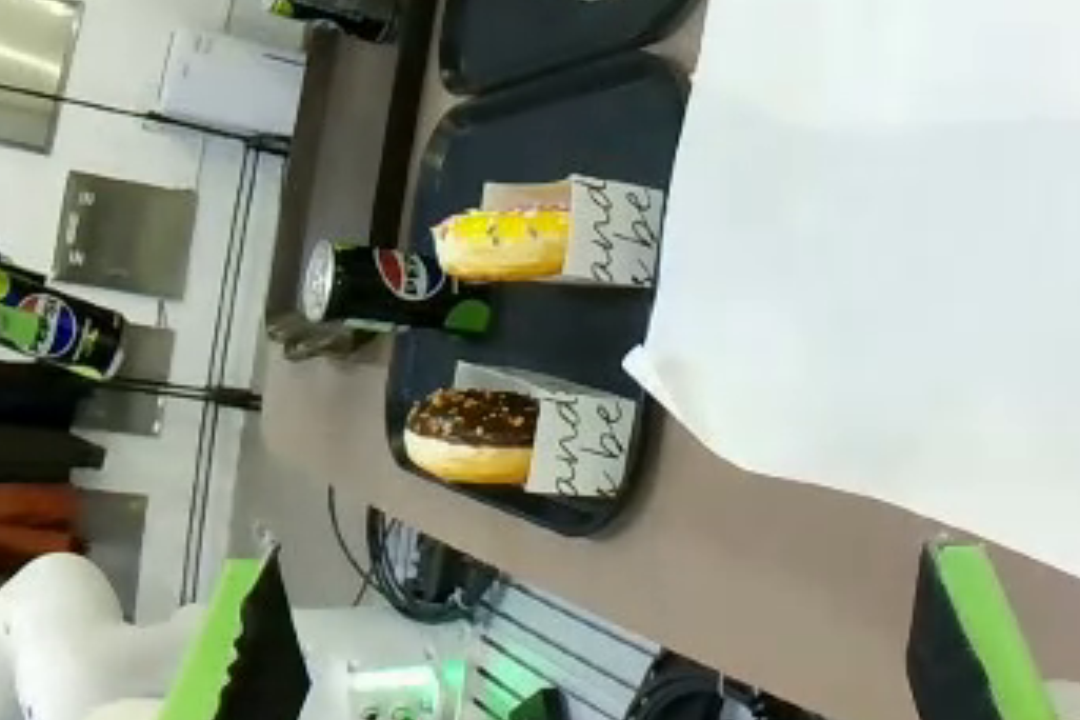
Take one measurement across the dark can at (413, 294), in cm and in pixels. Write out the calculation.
Actual size: about 11.9 cm
Edge pixels: (304, 279), (488, 305)
Size in the image = sqrt((488 - 304)^2 + (305 - 279)^2) = 186 px
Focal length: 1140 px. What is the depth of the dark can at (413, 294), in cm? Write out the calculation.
Depth = focal length * actual size / size in the image = 1140 * 11.9 / 186 = 72.9 cm
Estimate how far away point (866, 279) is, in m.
0.441
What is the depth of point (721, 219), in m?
0.476
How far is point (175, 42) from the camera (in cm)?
360.8
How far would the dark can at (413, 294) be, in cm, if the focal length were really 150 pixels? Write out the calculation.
Depth = focal length * actual size / size in the image = 150 * 11.9 / 186 = 9.6 cm
